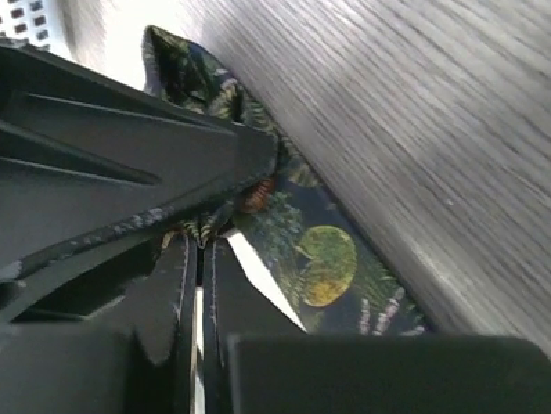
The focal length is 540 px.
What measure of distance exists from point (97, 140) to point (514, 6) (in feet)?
0.331

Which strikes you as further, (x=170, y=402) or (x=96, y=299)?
(x=96, y=299)

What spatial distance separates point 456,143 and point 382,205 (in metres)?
0.028

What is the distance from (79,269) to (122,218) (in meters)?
0.016

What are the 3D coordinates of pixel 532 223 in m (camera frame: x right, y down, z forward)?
(0.041, 0.003, 0.092)

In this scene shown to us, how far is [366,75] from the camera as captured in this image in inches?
4.50

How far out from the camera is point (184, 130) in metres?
0.146

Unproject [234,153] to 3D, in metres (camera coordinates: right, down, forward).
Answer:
(-0.011, -0.015, 0.145)

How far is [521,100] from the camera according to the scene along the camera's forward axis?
86 mm

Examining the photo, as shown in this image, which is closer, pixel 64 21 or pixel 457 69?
pixel 457 69

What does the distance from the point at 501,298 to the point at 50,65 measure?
0.116 meters

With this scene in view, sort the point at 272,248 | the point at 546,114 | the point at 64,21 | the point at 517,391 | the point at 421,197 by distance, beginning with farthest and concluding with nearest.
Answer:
the point at 64,21
the point at 272,248
the point at 421,197
the point at 546,114
the point at 517,391

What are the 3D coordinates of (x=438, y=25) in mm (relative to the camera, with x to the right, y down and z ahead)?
(27, -31, 94)

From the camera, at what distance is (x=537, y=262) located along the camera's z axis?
9.4 centimetres

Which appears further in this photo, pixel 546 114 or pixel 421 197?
pixel 421 197

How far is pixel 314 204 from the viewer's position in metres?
0.144

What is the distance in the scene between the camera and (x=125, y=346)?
1.49 inches

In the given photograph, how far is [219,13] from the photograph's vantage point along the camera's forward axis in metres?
0.161

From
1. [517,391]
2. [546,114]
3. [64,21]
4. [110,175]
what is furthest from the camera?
[64,21]

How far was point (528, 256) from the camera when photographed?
9.6 cm

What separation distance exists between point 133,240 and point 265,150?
4.3 centimetres

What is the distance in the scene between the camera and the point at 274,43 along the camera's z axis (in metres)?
0.141

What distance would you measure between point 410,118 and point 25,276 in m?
0.085
